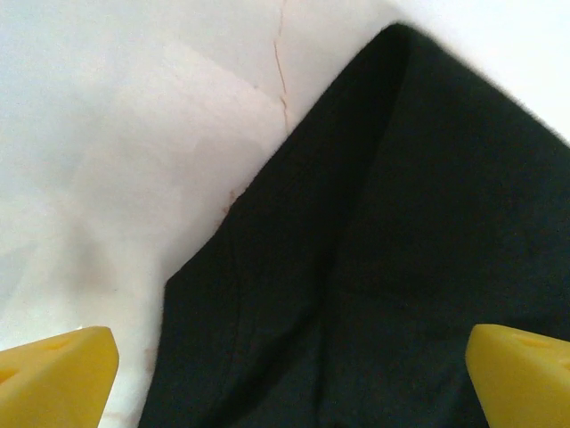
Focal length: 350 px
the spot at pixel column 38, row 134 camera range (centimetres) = 10.2
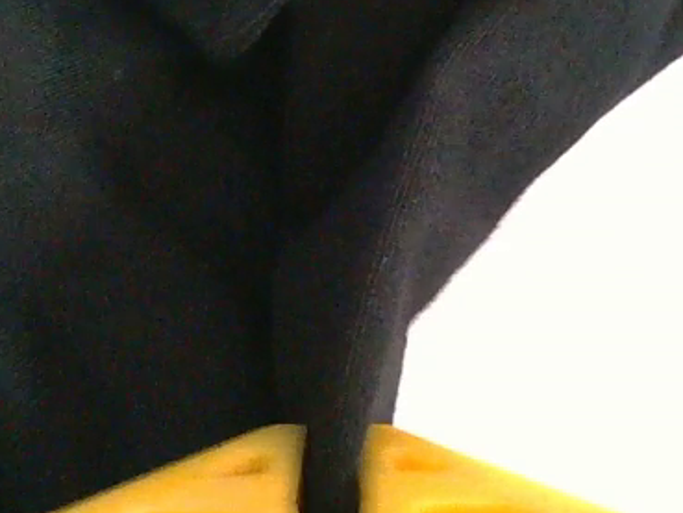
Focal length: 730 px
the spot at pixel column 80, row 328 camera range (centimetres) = 10.8
